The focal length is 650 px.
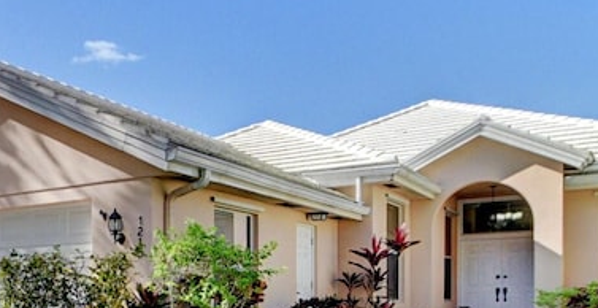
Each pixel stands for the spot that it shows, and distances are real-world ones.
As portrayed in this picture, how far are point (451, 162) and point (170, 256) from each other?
30.7 ft

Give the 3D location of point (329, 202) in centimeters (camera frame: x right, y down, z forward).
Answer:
(55, 88, 1187)

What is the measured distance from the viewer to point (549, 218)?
14.4 metres

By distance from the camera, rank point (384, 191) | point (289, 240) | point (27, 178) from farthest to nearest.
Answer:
point (384, 191)
point (289, 240)
point (27, 178)

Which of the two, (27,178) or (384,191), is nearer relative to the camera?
(27,178)

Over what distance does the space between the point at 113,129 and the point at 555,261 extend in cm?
1011

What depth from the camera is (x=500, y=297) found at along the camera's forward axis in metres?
16.8

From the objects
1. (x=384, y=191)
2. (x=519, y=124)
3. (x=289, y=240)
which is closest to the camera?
(x=289, y=240)

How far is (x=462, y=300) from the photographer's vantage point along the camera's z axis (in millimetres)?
17189

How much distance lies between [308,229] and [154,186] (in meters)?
4.56

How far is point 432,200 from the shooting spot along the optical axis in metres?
15.4

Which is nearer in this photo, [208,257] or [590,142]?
[208,257]

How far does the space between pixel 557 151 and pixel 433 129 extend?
4833 mm

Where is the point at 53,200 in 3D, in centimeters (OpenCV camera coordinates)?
(-365, 70, 956)

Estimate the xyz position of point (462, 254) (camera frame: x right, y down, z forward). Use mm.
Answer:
(4302, 2662, 17276)

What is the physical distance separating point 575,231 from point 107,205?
10688 millimetres

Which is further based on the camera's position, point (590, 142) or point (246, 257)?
point (590, 142)

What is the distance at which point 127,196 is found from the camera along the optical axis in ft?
28.9

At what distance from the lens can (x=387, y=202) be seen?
565 inches

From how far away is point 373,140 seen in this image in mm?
18781

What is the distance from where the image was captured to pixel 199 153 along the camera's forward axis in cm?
873

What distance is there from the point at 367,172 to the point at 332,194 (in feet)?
4.16

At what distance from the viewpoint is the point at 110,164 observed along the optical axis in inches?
354
